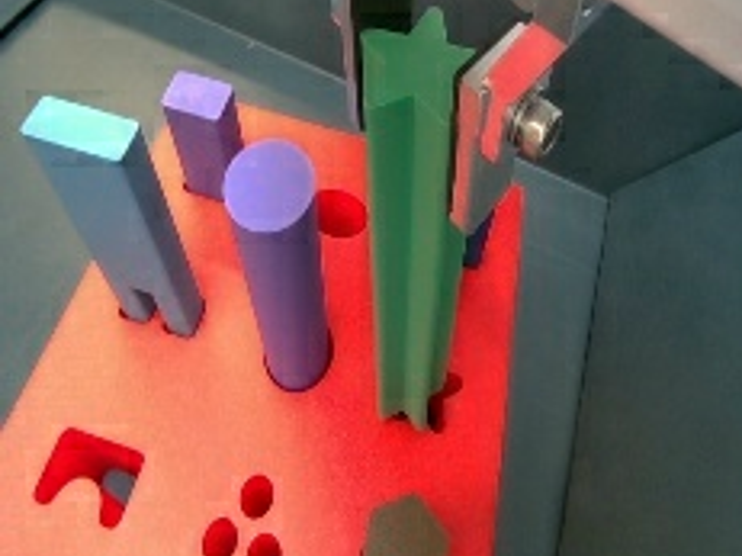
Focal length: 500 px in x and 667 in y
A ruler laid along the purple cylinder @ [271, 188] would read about 4.0 in.
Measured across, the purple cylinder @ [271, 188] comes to 1.1 in.
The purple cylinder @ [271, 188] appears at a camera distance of 7.0 in.
